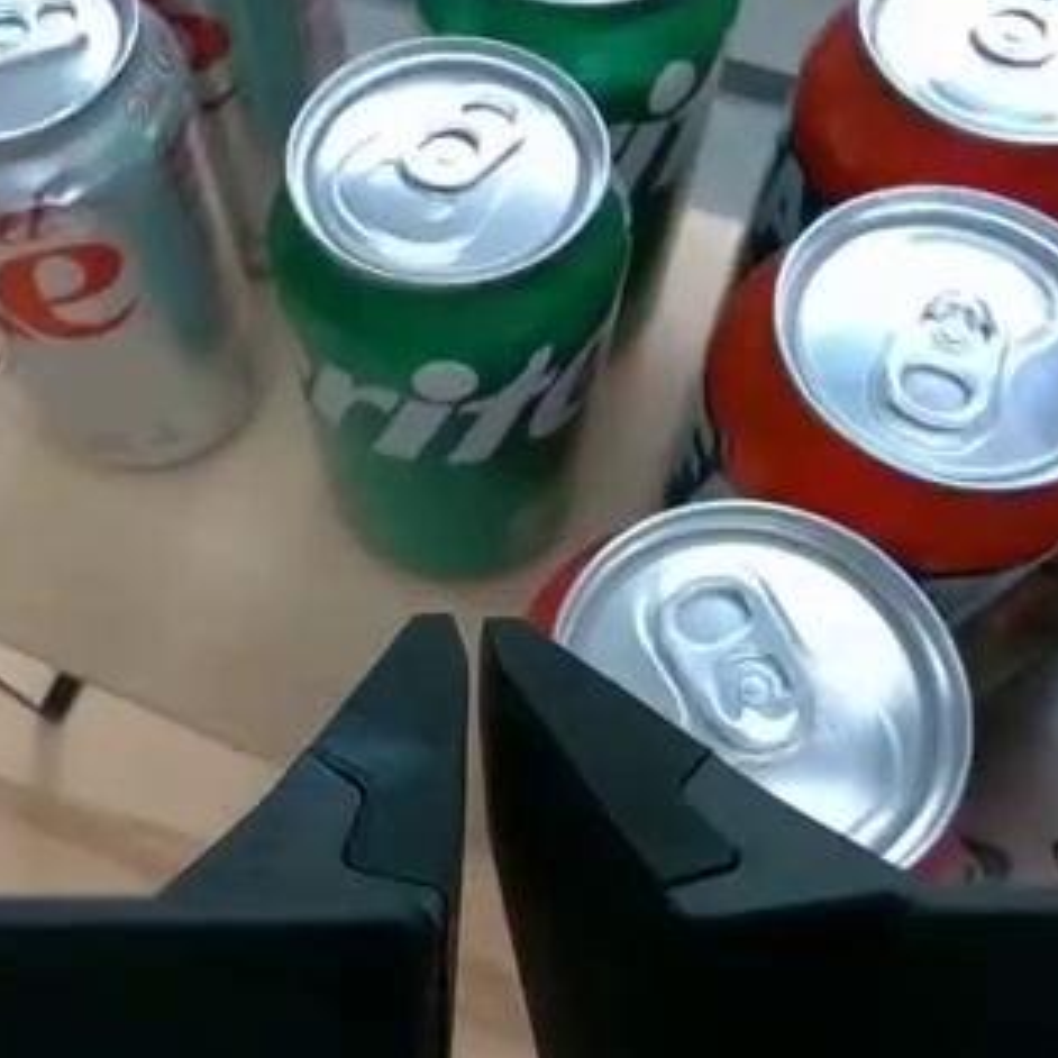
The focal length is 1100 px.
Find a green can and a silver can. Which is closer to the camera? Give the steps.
Green can: at (449, 210), depth ≈ 18.0 cm
Silver can: at (742, 611), depth ≈ 14.9 cm
Compare the depths: 14.9 < 18.0
Closer: silver can
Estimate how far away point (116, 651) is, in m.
0.280
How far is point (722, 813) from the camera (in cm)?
6.7
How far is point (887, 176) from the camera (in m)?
0.192
